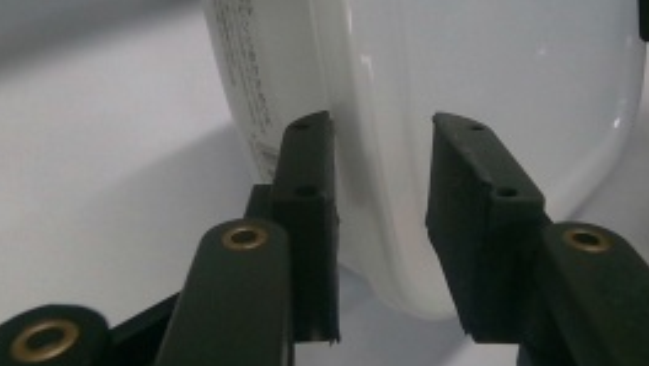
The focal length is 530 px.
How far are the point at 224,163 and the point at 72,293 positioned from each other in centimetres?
6.1

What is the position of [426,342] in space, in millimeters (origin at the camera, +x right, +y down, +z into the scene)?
(33, 52, 172)

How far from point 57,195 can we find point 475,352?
13.9 centimetres

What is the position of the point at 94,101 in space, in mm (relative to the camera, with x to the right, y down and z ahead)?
(-75, -27, 177)

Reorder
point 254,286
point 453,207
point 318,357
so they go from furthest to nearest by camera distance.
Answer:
point 318,357
point 453,207
point 254,286

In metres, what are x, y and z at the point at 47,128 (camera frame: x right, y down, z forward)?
(-0.085, -0.017, 0.167)

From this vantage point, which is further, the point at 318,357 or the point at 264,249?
the point at 318,357

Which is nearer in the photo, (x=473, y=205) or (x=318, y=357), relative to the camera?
(x=473, y=205)

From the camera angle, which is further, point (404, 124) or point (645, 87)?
point (645, 87)

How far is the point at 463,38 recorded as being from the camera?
130mm

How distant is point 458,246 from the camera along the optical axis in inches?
3.48

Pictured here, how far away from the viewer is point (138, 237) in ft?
0.523

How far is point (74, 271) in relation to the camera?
15.0 cm

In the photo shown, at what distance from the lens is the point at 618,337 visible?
54 millimetres

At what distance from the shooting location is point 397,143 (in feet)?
0.357

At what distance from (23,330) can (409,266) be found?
77 mm

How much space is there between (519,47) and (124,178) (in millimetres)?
124

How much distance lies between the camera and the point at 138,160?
17.1 centimetres

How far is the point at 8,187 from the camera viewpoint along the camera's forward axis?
15.5 cm

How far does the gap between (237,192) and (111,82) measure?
5.8 centimetres

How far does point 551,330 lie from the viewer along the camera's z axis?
0.071 metres

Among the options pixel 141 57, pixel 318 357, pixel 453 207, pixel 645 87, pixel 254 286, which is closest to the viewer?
pixel 254 286
